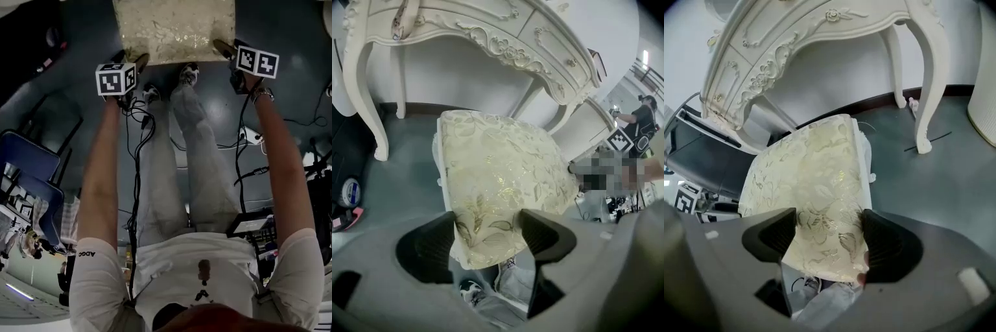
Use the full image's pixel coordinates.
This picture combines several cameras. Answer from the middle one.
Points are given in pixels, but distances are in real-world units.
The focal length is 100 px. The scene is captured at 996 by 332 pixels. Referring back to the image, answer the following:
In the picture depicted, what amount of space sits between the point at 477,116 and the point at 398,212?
519mm

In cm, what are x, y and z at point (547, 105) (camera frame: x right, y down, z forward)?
(52.7, -62.2, 88.7)

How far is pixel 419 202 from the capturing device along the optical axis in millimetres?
358

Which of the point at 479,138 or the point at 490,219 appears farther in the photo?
the point at 479,138

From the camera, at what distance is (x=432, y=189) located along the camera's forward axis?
0.418m

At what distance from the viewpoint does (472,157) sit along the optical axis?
3.99 inches

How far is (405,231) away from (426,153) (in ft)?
1.924

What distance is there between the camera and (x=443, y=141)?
99 millimetres

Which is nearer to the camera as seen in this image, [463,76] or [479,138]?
[479,138]

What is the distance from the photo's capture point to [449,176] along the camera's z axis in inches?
3.46

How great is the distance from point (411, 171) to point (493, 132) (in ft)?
1.714

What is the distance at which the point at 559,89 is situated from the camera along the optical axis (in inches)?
12.18

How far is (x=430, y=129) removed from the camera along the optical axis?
1.861 ft

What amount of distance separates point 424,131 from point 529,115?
0.996 metres

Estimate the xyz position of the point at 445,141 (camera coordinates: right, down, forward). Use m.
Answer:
(-0.059, -0.028, 0.100)

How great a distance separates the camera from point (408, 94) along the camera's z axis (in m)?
0.424

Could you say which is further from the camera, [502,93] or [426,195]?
[502,93]
